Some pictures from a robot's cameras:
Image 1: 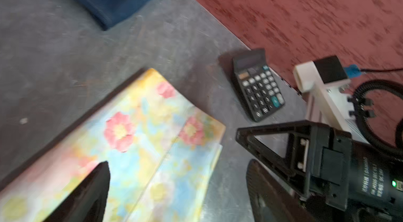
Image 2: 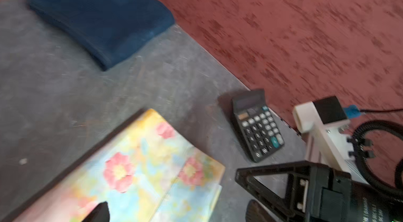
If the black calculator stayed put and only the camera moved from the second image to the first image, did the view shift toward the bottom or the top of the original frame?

The bottom

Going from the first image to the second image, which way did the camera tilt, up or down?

Up

